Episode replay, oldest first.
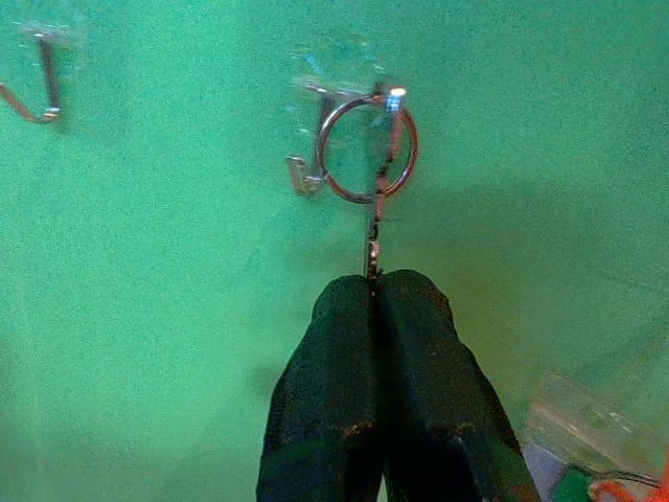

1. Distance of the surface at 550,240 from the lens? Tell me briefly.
Depth: 102 mm.
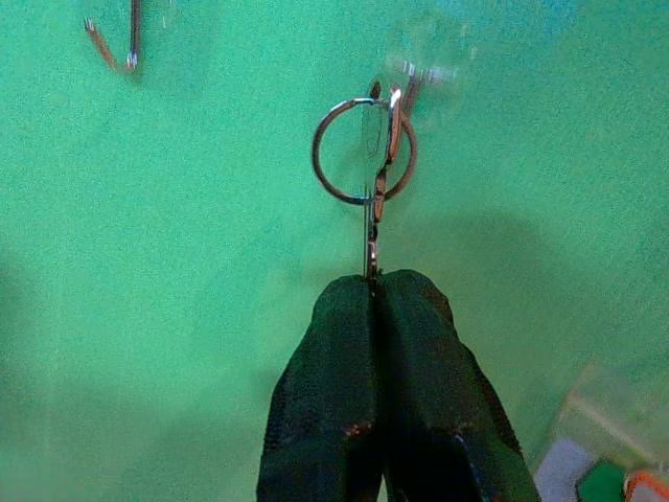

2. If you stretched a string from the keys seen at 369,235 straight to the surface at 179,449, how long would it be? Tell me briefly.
Straight line: 138 mm.
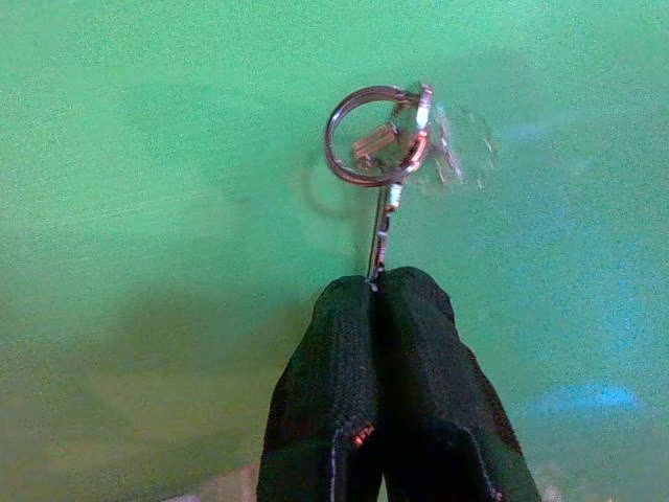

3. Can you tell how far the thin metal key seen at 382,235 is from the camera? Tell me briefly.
Around 106 mm.
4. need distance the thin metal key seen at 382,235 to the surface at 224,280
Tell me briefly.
That's roughly 41 mm.
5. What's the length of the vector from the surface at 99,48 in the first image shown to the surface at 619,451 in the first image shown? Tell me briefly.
roughly 182 mm
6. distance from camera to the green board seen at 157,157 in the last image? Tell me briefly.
Somewhere near 108 mm.
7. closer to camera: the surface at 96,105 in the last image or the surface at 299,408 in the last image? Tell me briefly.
The surface at 299,408 in the last image, I think.
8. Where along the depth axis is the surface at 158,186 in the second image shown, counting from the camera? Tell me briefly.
I'd estimate 147 mm.
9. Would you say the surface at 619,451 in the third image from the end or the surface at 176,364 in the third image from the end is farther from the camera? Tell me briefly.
the surface at 176,364 in the third image from the end
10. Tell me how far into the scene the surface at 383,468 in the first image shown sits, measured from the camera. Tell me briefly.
The camera is 65 mm from the surface at 383,468 in the first image shown.
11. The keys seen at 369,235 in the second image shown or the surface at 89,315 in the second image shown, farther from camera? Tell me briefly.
the surface at 89,315 in the second image shown
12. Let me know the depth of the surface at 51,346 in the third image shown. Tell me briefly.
Approximately 104 mm.
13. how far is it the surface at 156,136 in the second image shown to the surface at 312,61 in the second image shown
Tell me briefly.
Close to 61 mm.
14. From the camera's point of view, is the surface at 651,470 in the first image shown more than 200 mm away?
Nope.
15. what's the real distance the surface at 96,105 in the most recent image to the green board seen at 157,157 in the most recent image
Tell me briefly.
23 mm or so.
